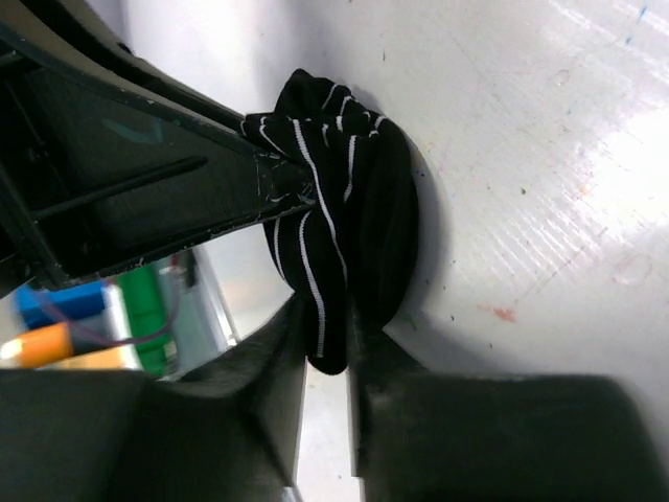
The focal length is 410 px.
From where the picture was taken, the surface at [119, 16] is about 22.2 inches away.
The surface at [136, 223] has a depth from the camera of 5.1 inches.
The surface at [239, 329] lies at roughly 13.2 inches from the camera.
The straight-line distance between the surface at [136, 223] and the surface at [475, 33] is 4.3 inches.
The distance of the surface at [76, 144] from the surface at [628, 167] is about 5.4 inches.
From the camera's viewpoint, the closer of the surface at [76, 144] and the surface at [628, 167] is the surface at [628, 167].
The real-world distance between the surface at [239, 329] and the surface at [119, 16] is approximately 19.8 inches.
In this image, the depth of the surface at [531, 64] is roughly 3.1 inches.
